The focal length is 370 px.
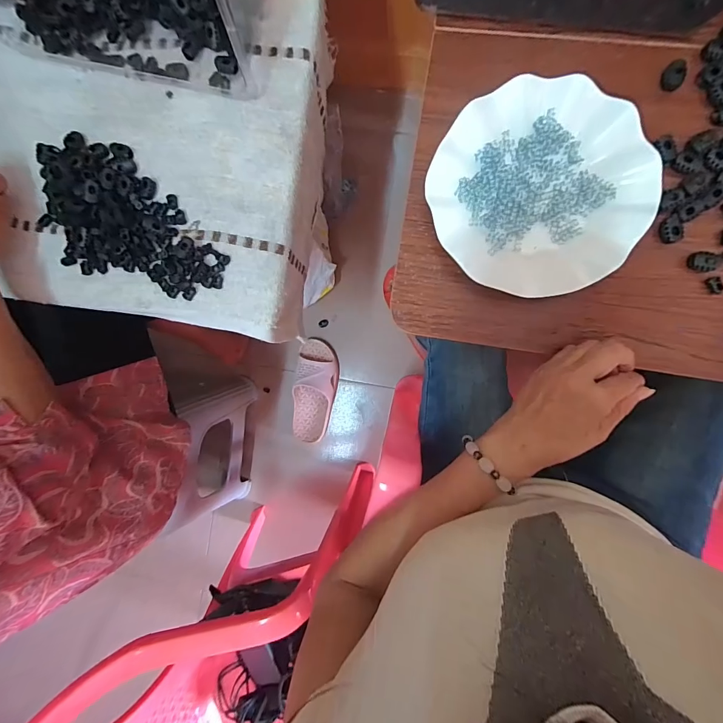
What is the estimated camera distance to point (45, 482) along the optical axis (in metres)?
0.344

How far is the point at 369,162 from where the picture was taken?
938 millimetres

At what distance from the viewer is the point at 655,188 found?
307 millimetres

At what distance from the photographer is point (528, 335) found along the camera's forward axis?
344 millimetres

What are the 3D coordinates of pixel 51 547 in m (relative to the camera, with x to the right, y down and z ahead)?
(-0.337, 0.202, 0.399)

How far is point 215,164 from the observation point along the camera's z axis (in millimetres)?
392

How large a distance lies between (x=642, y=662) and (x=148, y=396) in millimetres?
557

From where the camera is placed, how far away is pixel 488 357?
42.3 centimetres

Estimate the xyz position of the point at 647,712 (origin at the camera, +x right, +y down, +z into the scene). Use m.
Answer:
(0.119, 0.146, 0.152)

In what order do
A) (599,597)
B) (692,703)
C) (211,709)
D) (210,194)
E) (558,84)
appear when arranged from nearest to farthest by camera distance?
(692,703) < (599,597) < (558,84) < (210,194) < (211,709)

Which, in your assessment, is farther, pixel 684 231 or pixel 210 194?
pixel 210 194

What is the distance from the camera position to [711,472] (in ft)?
1.401

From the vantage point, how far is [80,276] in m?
0.403

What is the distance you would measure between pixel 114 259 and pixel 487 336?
0.398 m

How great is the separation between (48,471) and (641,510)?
24.93 inches

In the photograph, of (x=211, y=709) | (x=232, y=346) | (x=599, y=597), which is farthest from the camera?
(x=232, y=346)

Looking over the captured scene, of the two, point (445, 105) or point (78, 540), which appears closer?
point (445, 105)

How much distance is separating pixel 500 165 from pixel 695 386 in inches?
13.28

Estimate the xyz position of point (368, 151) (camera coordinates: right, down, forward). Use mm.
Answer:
(18, -528, 925)

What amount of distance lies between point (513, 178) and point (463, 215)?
0.056 metres

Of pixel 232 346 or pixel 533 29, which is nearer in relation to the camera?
pixel 533 29

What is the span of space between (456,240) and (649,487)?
1.228ft

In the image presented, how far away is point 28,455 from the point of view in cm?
33.9
